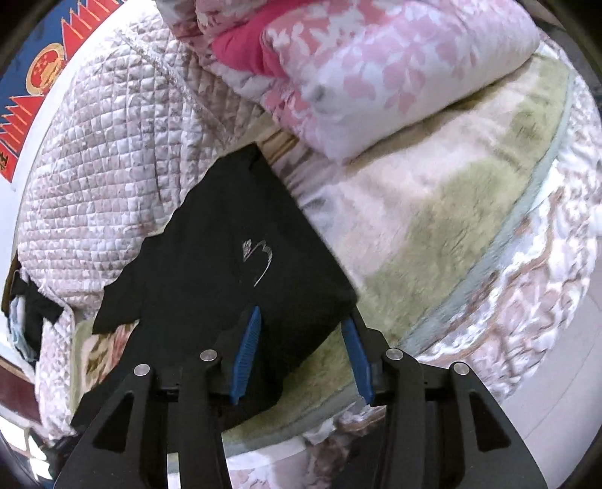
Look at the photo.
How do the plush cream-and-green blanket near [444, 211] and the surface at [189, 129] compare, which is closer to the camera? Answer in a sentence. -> It's the plush cream-and-green blanket near [444, 211].
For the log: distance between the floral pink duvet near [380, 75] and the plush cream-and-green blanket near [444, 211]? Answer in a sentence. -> The distance is about 9.9 cm.
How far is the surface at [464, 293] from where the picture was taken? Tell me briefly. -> Somewhere near 11.1 cm.
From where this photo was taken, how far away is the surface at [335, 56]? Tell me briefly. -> Somewhere near 10.8 cm.
